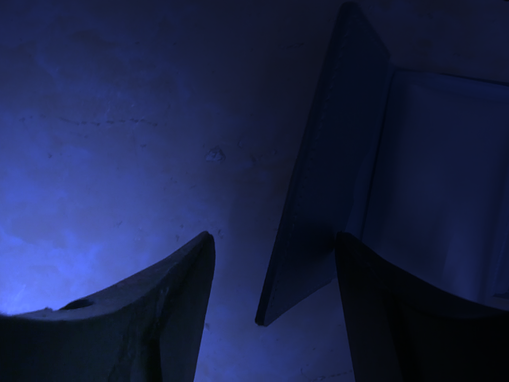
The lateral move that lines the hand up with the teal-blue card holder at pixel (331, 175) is 2 centimetres right.
